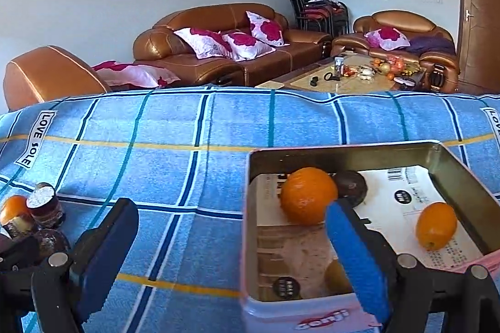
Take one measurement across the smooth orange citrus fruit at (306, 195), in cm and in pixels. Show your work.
Actual size ~ 4.7 cm
Endpoints: (291, 221), (322, 170)
Size in the image = sqrt((322 - 291)**2 + (221 - 170)**2) = 60 px
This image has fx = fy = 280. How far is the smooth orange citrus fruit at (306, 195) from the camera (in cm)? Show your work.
Depth = focal length * actual size / size in the image = 280 * 4.7 / 60 = 21.9 cm
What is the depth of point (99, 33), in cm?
212.1
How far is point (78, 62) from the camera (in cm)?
103.9
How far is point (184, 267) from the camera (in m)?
0.18
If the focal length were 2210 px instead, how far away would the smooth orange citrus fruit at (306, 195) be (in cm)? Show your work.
Depth = focal length * actual size / size in the image = 2210 * 4.7 / 60 = 173.1 cm
